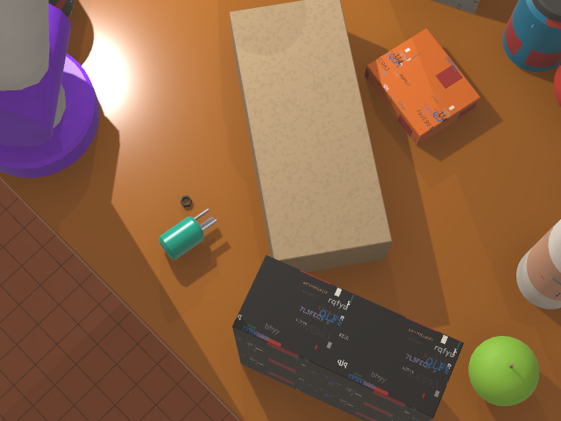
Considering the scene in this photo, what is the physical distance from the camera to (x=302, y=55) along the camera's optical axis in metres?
0.94

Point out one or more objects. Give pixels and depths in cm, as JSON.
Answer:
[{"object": "charger", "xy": [185, 235], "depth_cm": 92.5}]

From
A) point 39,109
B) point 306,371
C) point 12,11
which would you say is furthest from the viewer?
point 39,109

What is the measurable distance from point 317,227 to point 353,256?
5.1 cm

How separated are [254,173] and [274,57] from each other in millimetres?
114

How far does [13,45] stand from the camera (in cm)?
75.1

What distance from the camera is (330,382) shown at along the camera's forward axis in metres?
0.78

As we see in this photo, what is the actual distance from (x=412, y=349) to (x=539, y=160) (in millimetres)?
334

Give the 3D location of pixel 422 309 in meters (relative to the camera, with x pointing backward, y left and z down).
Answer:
(-0.941, -0.131, 0.091)

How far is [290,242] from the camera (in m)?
0.89

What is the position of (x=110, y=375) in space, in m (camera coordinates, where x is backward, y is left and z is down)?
(-1.602, 0.268, 0.261)

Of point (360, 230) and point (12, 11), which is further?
point (360, 230)

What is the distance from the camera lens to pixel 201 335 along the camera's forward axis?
93.3cm

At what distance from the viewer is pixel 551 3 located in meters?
0.90

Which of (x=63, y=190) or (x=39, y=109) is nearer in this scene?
(x=39, y=109)

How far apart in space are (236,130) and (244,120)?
13mm

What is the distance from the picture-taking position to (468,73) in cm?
100.8

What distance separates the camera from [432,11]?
40.40 inches
